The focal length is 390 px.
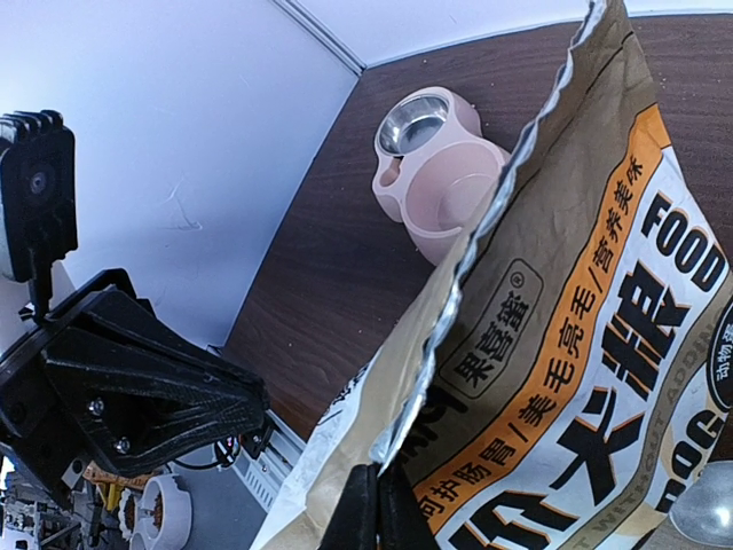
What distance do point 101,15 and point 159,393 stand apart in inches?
29.47

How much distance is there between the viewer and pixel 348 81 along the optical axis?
0.86 m

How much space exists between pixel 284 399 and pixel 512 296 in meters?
0.50

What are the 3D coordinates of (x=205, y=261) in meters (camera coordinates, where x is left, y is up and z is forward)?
(0.325, 0.021, 0.714)

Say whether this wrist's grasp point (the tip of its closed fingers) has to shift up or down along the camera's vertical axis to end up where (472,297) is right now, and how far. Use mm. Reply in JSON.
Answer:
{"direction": "up", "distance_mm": 48}

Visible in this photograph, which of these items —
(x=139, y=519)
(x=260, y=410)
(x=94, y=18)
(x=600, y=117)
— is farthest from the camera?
(x=139, y=519)

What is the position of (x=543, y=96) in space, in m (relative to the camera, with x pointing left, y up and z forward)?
(-0.227, 0.232, 0.445)

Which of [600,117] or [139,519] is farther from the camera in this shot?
[139,519]

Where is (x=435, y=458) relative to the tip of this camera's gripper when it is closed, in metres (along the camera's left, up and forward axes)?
(-0.017, 0.000, 0.011)

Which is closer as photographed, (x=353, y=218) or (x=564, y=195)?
(x=564, y=195)

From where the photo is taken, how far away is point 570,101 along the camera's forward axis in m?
0.09

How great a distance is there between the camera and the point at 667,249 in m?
0.12

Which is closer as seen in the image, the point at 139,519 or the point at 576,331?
the point at 576,331

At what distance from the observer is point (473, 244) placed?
88mm

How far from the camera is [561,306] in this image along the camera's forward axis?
0.334ft

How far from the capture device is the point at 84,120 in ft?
1.67

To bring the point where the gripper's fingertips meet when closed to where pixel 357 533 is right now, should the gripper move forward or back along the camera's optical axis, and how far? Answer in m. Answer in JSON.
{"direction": "back", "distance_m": 0.031}

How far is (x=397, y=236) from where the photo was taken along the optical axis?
0.52 m

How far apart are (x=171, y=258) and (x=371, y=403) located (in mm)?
687

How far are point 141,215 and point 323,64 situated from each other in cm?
52.4

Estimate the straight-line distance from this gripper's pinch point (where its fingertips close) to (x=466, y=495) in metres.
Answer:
0.04

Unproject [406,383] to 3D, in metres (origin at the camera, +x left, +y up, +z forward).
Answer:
(-0.008, -0.025, 0.086)

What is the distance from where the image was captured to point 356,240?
0.57m

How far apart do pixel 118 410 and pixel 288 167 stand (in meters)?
0.74

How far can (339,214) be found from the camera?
629mm

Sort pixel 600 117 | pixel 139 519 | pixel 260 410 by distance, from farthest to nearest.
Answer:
1. pixel 139 519
2. pixel 260 410
3. pixel 600 117

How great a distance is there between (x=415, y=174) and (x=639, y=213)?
36.9cm
